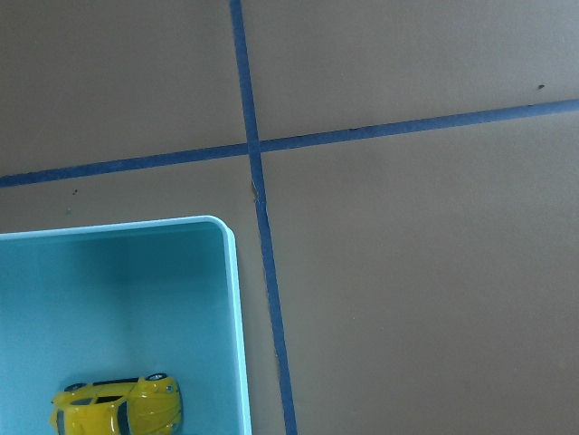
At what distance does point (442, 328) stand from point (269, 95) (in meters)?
0.259

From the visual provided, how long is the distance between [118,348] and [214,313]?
91 mm

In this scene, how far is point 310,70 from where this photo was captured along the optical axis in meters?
0.372

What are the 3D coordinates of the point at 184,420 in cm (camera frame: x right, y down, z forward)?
(-9.4, 18.1, 37.0)

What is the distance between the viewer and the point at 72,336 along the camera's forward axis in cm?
36.7

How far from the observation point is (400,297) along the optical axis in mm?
374

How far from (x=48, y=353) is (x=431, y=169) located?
37.6cm

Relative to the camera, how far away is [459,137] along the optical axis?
37.4cm

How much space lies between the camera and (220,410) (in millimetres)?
370

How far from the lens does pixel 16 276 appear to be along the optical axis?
1.200 ft

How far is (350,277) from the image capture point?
1.223 ft

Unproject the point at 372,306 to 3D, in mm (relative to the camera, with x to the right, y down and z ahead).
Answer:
(73, 81, 373)

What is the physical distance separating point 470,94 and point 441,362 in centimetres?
24.1

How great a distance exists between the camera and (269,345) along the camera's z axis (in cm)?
37.2

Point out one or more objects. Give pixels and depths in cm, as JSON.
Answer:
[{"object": "bin", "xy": [231, 309], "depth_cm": 37.0}, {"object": "car", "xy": [118, 406], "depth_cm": 33.5}]
